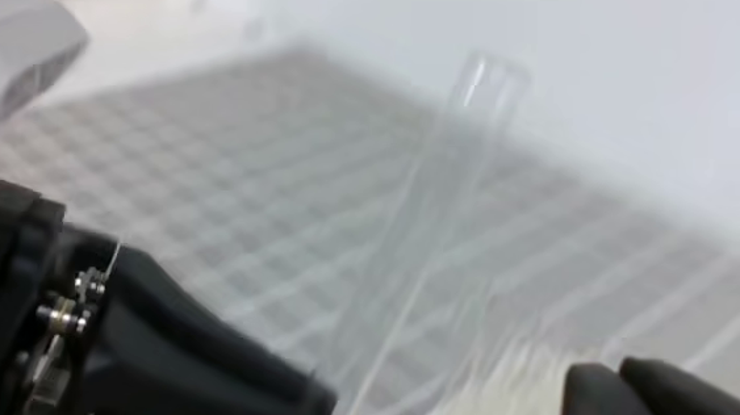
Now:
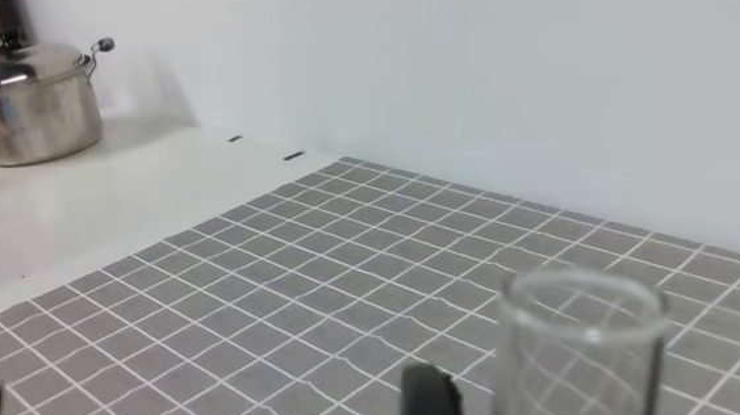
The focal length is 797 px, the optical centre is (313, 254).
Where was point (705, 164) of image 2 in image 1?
[616, 110]
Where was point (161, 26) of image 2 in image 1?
out of view
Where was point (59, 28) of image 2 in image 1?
out of view
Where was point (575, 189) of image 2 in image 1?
[501, 115]
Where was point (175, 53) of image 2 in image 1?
out of view
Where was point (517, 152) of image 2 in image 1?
[458, 71]
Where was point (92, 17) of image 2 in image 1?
out of view
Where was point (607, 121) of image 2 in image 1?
[542, 55]
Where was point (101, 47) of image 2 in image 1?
out of view
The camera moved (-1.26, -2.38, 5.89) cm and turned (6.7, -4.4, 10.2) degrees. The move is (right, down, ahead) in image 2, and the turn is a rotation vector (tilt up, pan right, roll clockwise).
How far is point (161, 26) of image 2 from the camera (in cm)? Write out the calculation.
Same point in image 1: out of view, so can't triangulate
Depth ≈ 124.6 cm
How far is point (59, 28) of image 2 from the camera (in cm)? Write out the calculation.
Same point in image 1: out of view, so can't triangulate
Depth ≈ 150.9 cm
